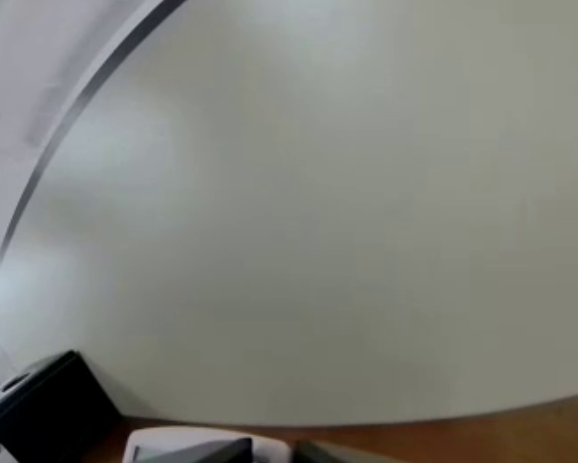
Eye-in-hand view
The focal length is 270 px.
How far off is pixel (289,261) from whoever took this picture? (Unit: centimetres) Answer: 12.3 cm.
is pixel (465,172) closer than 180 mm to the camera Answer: Yes.
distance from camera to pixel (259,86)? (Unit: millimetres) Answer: 113 mm.
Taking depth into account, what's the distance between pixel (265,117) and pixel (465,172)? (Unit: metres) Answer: 0.081 m.
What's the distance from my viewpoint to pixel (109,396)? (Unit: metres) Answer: 0.224 m.
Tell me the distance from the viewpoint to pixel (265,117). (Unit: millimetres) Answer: 115 mm.
